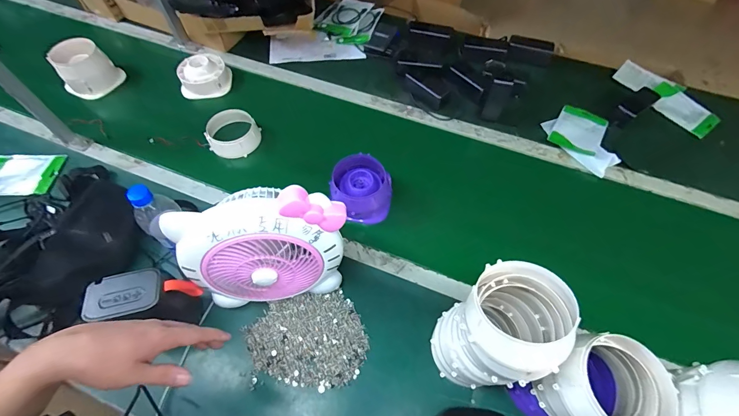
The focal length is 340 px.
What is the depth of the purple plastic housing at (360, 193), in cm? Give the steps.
Edges: (361, 153), (361, 223)
Real span ≈ 15.9 cm
Span in the image = 223 - 153 = 70 px
Depth = focal length · real span / span in the image = 340 · 15.9 / 70 = 77.2 cm
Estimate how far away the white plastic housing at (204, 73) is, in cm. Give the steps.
Edges: (176, 75), (232, 75)
Real span ≈ 16.0 cm
Span in the image = 232 - 176 = 56 px
Depth = focal length · real span / span in the image = 340 · 16.0 / 56 = 97.1 cm
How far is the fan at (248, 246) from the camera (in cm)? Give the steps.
Edges: (151, 234), (343, 203)
Real span ≈ 33.8 cm
Span in the image = √((343 - 151)² + (234 - 203)²) = 194 px
Depth = focal length · real span / span in the image = 340 · 33.8 / 194 = 59.2 cm
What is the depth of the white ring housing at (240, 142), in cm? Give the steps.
Edges: (203, 134), (261, 134)
Real span ≈ 14.8 cm
Span in the image = 261 - 203 = 58 px
Depth = focal length · real span / span in the image = 340 · 14.8 / 58 = 86.8 cm
